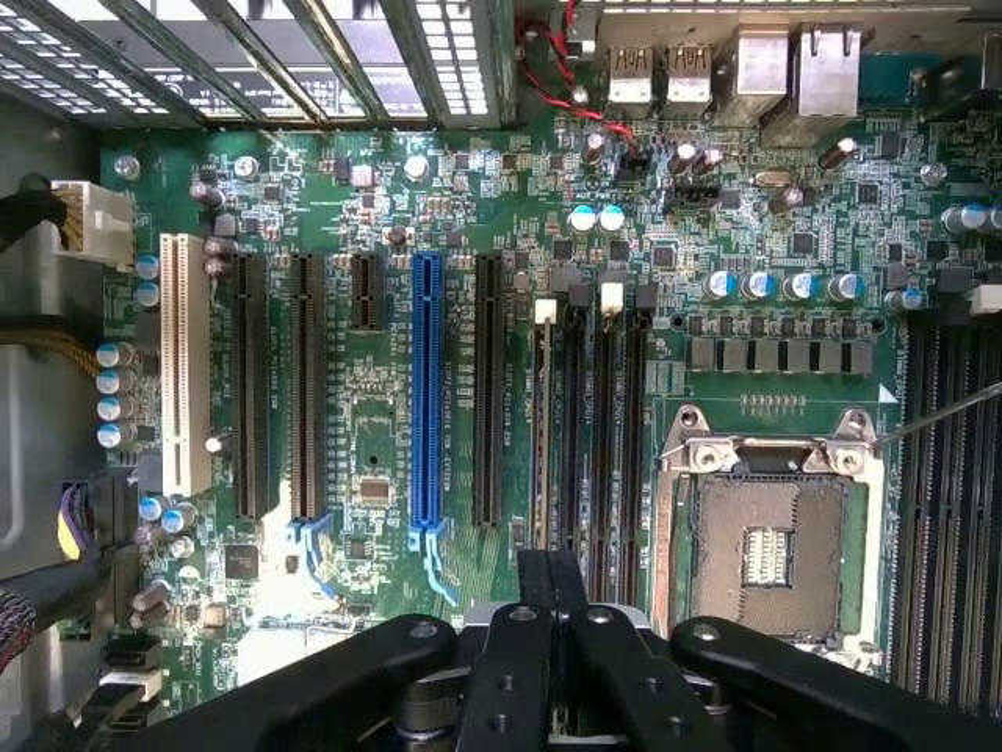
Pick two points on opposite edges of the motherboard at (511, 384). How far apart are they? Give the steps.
Physical size ≈ 26.9 cm
Edge pixels: (114, 405), (909, 364)
Apparent size = √((909 - 114)² + (405 - 364)²) = 796 px
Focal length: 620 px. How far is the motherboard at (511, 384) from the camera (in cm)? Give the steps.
Depth = focal length · physical size / apparent size = 620 · 26.9 / 796 = 21.0 cm
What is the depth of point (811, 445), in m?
0.204
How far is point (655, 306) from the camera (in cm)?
19.4
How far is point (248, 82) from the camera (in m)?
0.179
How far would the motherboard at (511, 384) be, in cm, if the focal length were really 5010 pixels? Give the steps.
Depth = focal length · physical size / apparent size = 5010 · 26.9 / 796 = 169.3 cm
